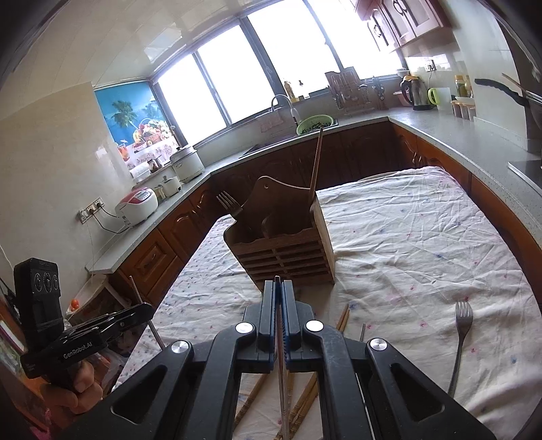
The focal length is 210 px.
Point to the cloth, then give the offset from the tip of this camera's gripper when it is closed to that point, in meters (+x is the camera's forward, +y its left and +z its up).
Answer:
(407, 237), offset (0.202, -0.242, 0.027)

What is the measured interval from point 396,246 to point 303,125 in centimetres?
148.4

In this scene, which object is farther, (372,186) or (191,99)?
(191,99)

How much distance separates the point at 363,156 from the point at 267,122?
1.001 m

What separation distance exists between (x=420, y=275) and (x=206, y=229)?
4.766ft

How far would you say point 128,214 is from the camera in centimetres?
116.0

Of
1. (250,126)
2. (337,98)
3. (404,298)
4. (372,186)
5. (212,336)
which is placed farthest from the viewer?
(250,126)

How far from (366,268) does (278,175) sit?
1286 mm

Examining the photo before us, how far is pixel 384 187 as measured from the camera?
1.612 ft

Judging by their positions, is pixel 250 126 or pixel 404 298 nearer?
pixel 404 298

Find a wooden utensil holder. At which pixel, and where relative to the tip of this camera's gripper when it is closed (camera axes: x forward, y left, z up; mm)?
(288, 244), offset (169, -17, 20)

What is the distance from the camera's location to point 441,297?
0.695 ft

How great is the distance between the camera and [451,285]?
21.5cm

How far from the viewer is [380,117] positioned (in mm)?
1059

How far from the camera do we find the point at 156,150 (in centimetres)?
189.4

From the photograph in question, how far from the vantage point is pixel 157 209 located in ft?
4.375

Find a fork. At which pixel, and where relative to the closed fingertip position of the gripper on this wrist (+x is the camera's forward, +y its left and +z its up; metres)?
(229,201), offset (0.223, 0.081, 0.089)

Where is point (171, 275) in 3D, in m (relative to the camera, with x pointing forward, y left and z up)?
(1.155, 0.637, -0.262)

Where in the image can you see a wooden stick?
[317,162]

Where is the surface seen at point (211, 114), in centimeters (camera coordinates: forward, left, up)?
(202.1, 72.5, 133.4)

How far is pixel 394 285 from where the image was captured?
0.269 m
